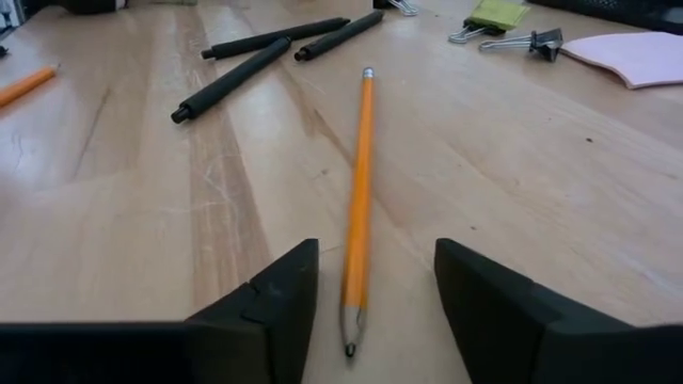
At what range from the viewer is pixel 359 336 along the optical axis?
93 millimetres

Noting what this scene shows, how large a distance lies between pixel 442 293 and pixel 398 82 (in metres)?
0.157

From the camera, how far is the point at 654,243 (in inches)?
4.52

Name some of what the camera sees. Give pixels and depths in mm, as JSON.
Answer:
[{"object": "orange pencil", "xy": [359, 203], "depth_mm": 127}, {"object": "table", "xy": [127, 213], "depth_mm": 136}]

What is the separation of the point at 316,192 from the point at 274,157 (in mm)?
34

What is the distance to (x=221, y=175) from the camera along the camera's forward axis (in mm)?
153

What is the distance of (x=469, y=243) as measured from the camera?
117 millimetres

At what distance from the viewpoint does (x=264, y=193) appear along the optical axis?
5.57 inches

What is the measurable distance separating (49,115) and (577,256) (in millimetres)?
274

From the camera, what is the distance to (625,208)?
12.8cm

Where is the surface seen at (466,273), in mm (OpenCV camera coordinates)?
(30, 19, 84)

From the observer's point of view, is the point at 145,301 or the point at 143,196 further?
the point at 143,196

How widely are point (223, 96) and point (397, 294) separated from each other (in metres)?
0.165

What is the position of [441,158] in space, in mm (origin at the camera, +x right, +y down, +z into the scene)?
(44, -16, 155)

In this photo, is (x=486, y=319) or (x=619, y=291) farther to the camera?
(x=619, y=291)

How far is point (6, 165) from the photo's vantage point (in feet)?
0.544

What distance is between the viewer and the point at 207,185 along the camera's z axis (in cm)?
14.8

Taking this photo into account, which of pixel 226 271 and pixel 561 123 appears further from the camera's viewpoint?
pixel 561 123
